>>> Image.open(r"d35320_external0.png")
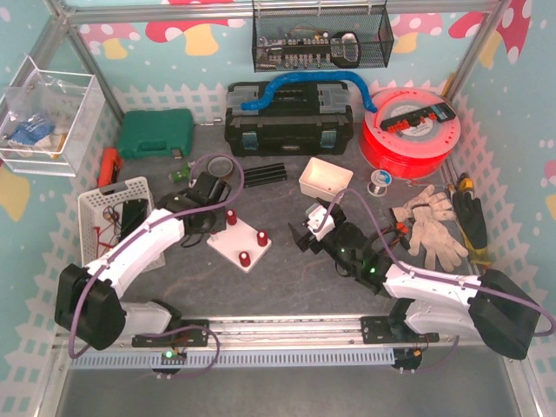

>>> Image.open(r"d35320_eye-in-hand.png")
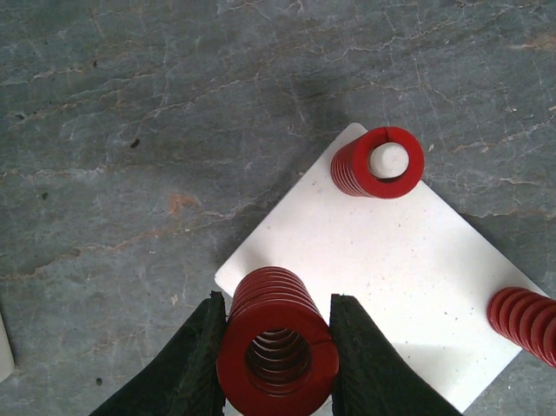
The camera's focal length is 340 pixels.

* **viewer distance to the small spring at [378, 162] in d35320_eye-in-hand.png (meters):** 0.132
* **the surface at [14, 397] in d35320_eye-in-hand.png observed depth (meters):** 0.211
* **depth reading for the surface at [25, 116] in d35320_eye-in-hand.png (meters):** 0.198
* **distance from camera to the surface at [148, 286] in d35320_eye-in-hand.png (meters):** 0.208
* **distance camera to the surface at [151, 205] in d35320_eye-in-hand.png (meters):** 0.204
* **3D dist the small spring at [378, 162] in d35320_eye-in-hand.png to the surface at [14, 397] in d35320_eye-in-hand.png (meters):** 0.257
